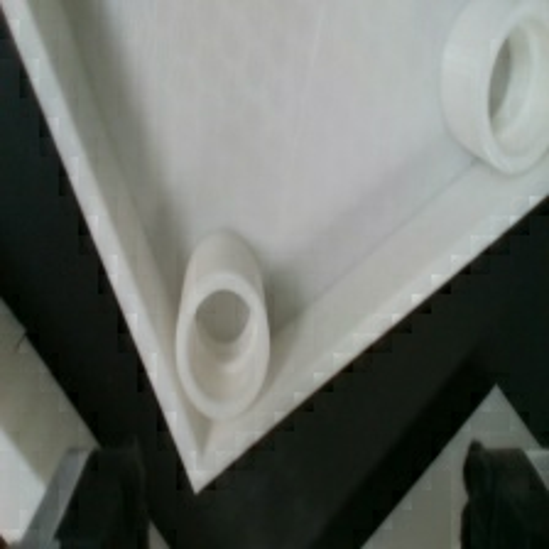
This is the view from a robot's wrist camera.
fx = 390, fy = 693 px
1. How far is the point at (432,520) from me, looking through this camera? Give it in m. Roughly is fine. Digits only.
0.18
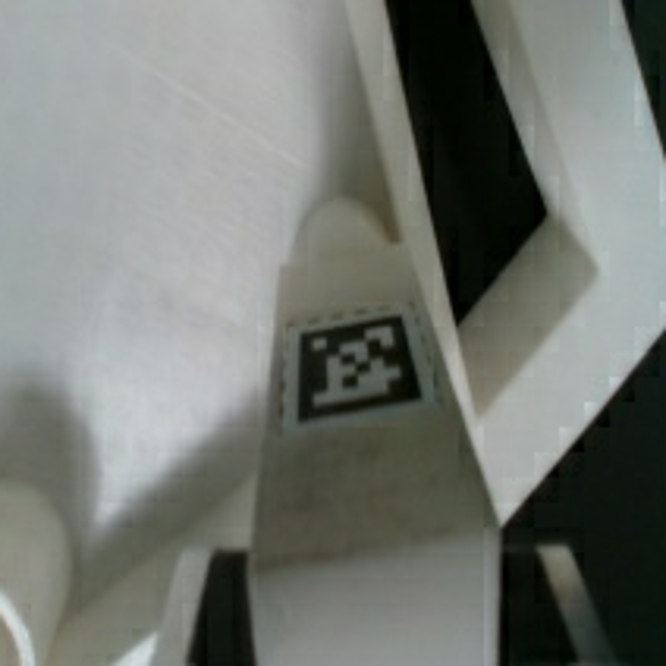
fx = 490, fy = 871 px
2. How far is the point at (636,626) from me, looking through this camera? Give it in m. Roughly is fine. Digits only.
0.18
